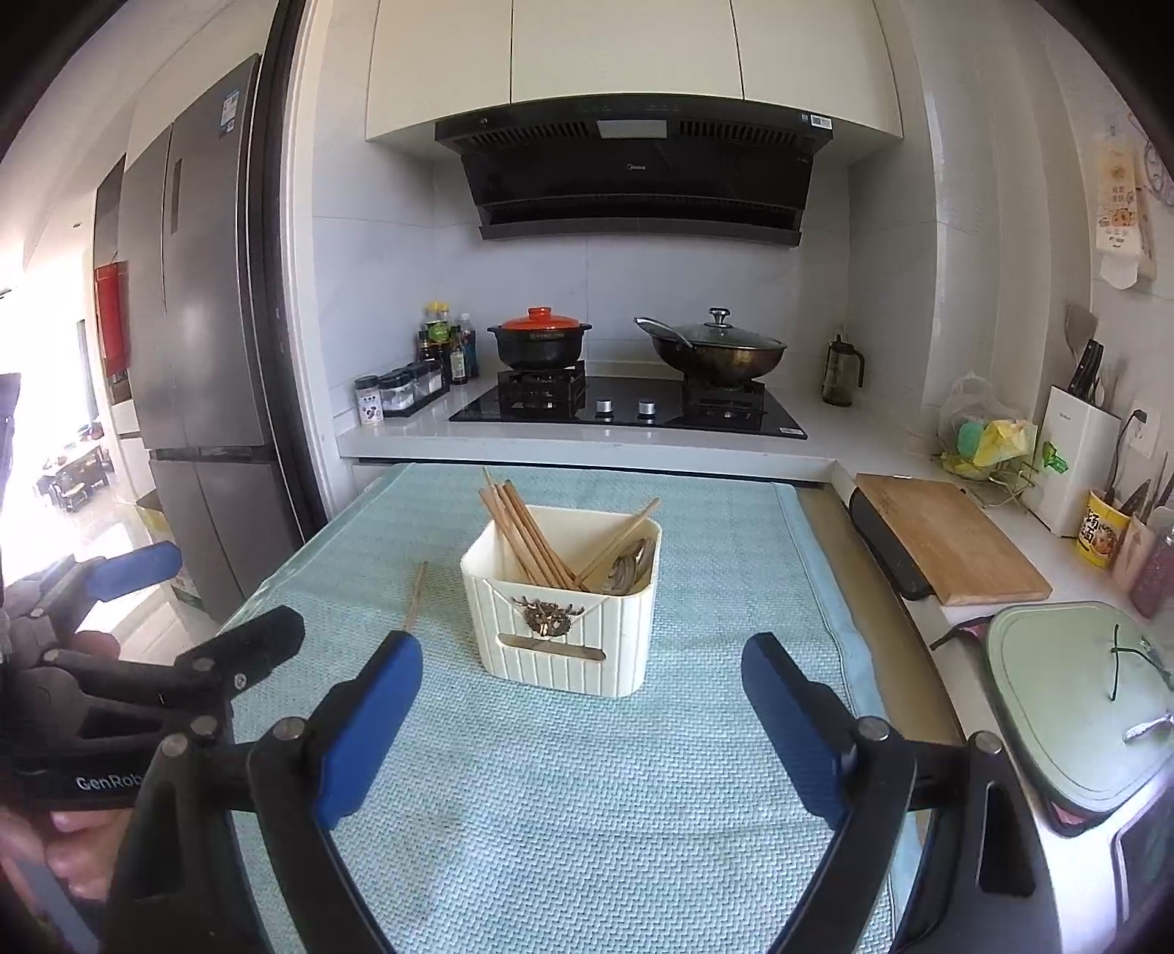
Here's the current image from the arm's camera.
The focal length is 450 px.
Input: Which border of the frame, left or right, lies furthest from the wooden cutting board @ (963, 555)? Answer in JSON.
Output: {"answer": "left"}
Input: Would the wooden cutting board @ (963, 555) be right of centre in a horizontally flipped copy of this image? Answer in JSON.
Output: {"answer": "no"}
